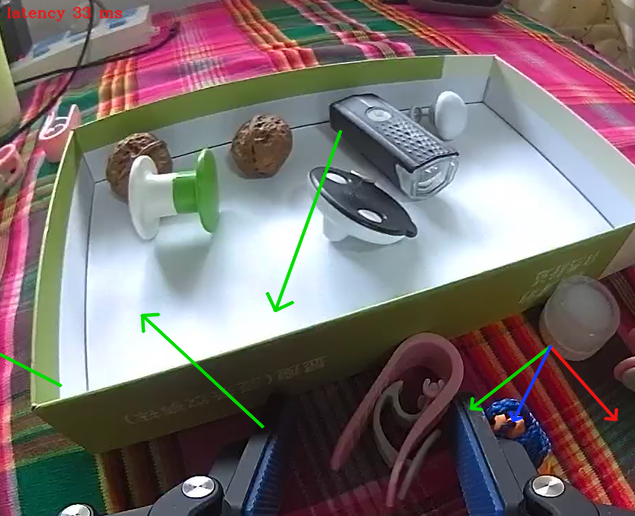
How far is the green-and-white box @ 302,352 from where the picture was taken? 4.3 in
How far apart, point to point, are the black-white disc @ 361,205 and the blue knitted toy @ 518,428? 3.6 in
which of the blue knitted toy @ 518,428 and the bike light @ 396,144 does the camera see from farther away the bike light
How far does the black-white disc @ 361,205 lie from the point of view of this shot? 6.0 in
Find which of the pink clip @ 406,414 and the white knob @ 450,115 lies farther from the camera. the white knob
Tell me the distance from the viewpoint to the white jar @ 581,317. 4.9 in
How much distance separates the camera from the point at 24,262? 6.8 in
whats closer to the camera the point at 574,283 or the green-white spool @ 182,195 the point at 574,283
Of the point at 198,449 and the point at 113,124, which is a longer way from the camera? the point at 113,124
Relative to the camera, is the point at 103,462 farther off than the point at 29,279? no
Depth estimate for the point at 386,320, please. 4.4 in
